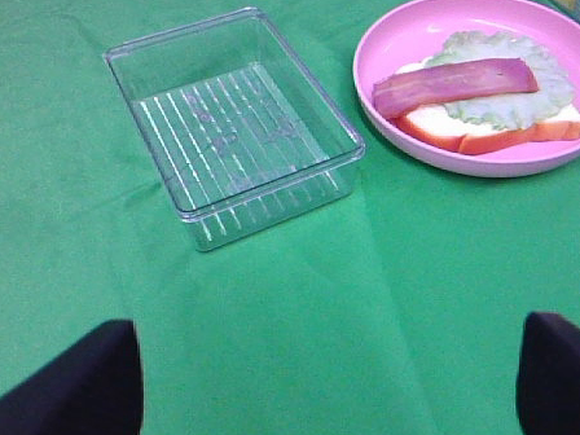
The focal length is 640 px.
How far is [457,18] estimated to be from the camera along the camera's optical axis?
0.565 metres

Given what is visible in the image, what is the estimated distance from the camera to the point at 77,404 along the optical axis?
0.311ft

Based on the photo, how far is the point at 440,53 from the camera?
1.718 feet

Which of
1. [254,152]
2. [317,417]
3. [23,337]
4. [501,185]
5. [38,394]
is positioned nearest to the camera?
[38,394]

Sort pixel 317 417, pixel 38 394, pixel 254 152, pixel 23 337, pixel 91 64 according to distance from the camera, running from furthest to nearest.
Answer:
1. pixel 91 64
2. pixel 254 152
3. pixel 23 337
4. pixel 317 417
5. pixel 38 394

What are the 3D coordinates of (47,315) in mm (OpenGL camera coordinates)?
(-152, -61, -417)

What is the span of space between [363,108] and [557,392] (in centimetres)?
43.8

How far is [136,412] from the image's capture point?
0.394 ft

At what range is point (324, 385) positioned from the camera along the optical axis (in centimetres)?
37.6

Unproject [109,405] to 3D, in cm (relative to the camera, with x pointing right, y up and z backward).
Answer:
(-2.9, -3.0, -10.6)

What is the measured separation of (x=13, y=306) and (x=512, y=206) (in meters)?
0.341

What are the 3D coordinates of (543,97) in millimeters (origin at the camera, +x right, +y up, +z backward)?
(194, 92, -479)

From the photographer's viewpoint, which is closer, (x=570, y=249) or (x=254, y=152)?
(x=570, y=249)

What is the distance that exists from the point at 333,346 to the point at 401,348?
4.2 centimetres

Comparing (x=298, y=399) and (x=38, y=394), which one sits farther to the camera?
(x=298, y=399)

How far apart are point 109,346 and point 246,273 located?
1.056 feet

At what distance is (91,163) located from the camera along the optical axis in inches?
19.65

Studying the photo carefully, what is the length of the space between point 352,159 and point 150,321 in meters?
0.166

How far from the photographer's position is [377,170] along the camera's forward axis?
48.0cm

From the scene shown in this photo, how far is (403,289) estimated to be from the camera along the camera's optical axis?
0.413m

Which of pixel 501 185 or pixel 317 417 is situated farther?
pixel 501 185

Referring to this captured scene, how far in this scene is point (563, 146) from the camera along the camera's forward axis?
1.573 ft

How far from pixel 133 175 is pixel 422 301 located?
23.4 cm
